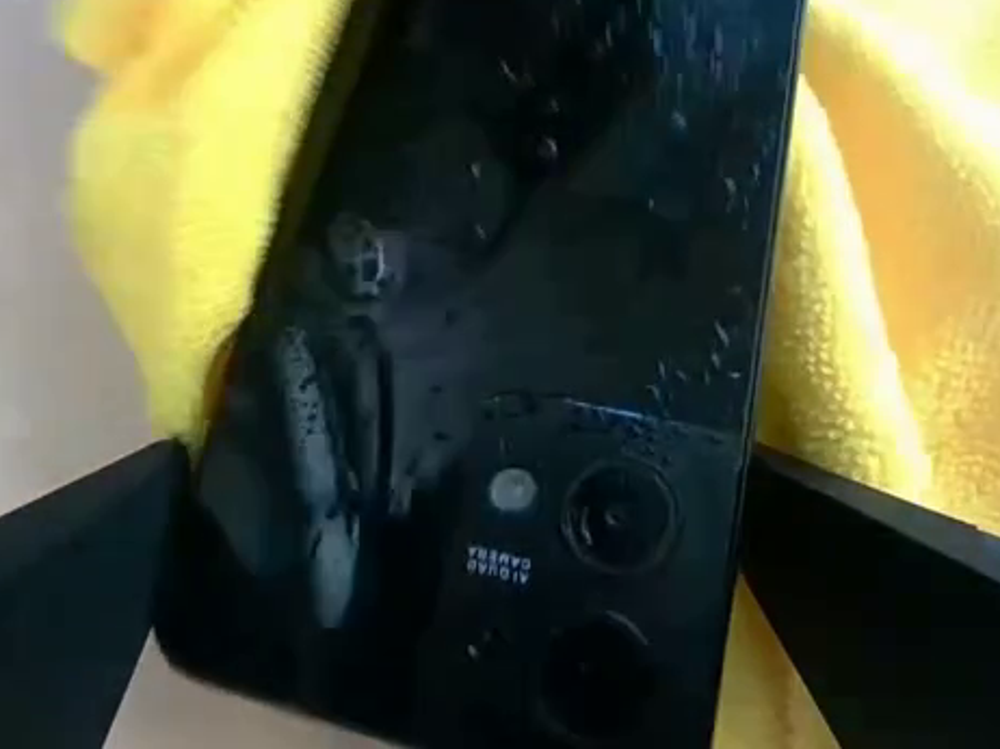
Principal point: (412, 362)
### How far is the phone from the closed-fingertip point along each camera axis (x forward, y right, z down)? Report x, y, z in m, measured from the fingertips.
-0.021, -0.005, 0.007

